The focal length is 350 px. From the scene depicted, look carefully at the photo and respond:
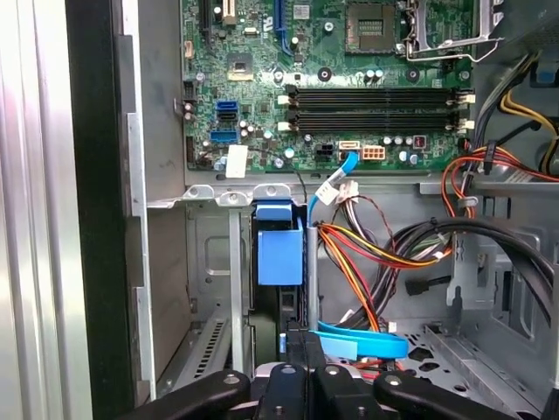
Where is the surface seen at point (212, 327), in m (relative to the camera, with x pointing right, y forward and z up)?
(-0.057, 0.295, -0.097)

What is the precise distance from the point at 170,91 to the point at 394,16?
19.5 cm

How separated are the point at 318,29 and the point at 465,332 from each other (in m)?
0.298

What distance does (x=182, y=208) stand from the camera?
30.7 cm

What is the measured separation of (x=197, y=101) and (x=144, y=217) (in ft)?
0.558

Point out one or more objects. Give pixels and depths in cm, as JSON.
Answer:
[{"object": "disk", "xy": [280, 254], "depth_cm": 16.4}]

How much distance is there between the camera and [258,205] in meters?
0.162

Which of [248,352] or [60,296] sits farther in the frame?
[60,296]

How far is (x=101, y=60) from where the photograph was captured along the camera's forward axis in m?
0.140

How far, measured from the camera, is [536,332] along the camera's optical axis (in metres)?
0.222

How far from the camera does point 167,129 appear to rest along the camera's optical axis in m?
0.261

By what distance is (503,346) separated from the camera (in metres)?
0.256

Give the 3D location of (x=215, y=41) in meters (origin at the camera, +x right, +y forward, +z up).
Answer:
(-0.054, 0.290, 0.146)

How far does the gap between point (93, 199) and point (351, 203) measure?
205mm

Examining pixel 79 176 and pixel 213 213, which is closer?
pixel 79 176

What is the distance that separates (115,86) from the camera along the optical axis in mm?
142

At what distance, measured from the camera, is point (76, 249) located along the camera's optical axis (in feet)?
1.077

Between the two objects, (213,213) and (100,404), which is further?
(213,213)
